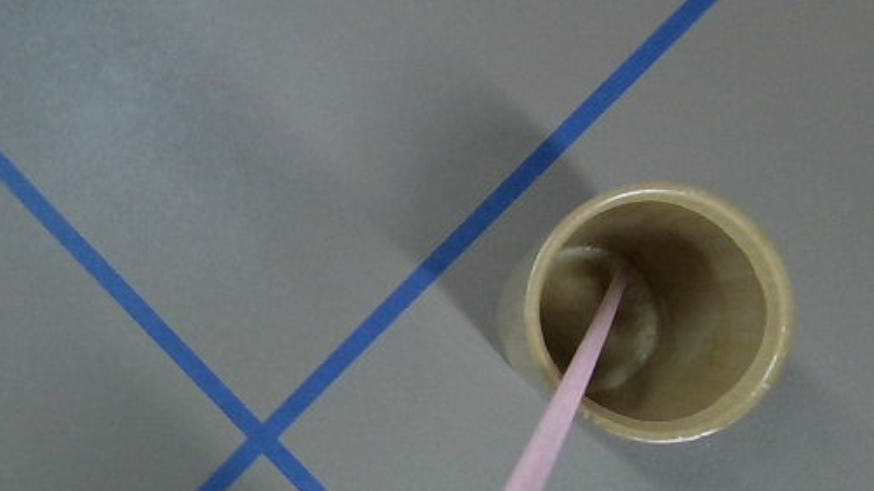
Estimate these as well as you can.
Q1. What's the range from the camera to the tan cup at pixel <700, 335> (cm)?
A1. 31.2 centimetres

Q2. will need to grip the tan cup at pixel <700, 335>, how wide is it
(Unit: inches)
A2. 3.2 inches

